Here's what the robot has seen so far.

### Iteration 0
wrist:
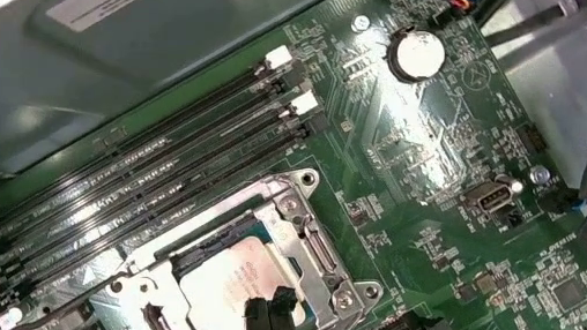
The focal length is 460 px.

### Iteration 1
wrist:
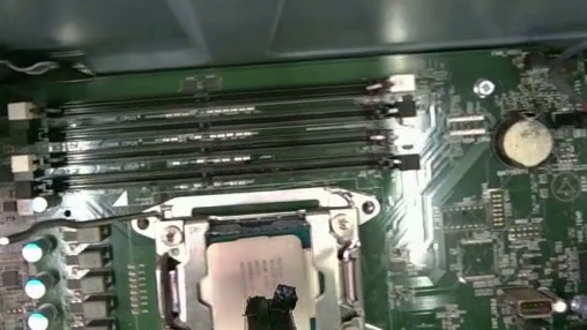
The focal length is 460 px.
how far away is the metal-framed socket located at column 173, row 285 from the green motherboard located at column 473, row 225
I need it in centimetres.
12.9
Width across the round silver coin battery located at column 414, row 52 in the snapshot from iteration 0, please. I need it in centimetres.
2.3
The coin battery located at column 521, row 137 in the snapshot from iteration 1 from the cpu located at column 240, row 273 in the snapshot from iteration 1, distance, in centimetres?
12.9
